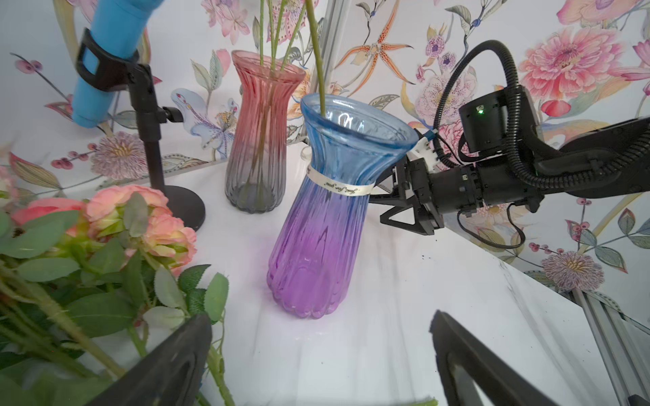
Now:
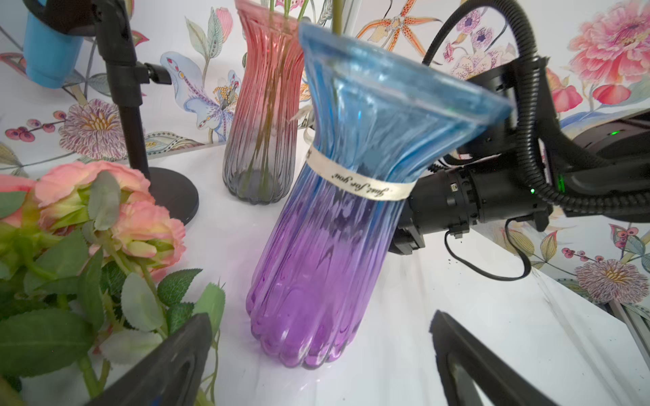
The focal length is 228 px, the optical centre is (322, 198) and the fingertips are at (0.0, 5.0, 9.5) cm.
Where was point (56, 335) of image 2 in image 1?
[111, 310]
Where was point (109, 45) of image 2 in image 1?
[139, 99]
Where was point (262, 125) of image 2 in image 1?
[256, 146]
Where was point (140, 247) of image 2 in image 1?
[163, 249]
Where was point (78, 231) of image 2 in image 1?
[115, 238]
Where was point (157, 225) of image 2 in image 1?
[175, 232]
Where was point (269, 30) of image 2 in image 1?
[259, 78]
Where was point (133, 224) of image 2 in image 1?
[158, 232]
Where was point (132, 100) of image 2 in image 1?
[154, 136]
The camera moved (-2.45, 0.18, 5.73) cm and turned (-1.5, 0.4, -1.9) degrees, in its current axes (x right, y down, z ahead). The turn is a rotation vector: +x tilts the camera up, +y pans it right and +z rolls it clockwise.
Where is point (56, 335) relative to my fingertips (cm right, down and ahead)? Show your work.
Same point in image 1: (111, 310)
Lens distortion: small
With the camera's turn undone = (111, 310) rotated by (1.5, -0.4, 1.9) degrees = (107, 296)
Disparity in x = 107 − 56 = 51 px
Pixels from centre = 107 − 322 = -215 px
Depth = (focal length × move right − pixels from centre × move ahead) ÷ disparity = (228 × (-2.45) − (-215) × 5.73) ÷ 51 = (-558.6 − (-1231.95)) ÷ 51 = 673.35 ÷ 51 = 13.2 cm
Right of the camera ≈ -15.4 cm
Down from the camera ≈ 7.5 cm
From the fingertips = (right, down, depth) − fingertips = (-15.4, 7.5, 13.2) − (0.0, 5.0, 9.5) = (-15.4, 2.5, 3.7) cm
Would the fingertips close on that exact spot? no
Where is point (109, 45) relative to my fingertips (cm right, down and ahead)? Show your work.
Same point in image 1: (139, 99)
Lens distortion: small
With the camera's turn undone = (139, 99) rotated by (1.5, -0.4, 1.9) degrees = (138, 85)
Disparity in y = 85 − 45 = 40 px
Pixels from centre = 85 − 198 = -113 px
Depth = (focal length × move down − pixels from centre × move ahead) ÷ disparity = (228 × 0.18 − (-113) × 5.73) ÷ 40 = (41.04 − (-647.49)) ÷ 40 = 688.53 ÷ 40 = 17.2 cm
Right of the camera ≈ -16.1 cm
Down from the camera ≈ -10.8 cm
From the fingertips = (right, down, depth) − fingertips = (-16.1, -10.8, 17.2) − (0.0, 5.0, 9.5) = (-16.1, -15.8, 7.7) cm
Would the fingertips close on that exact spot? no
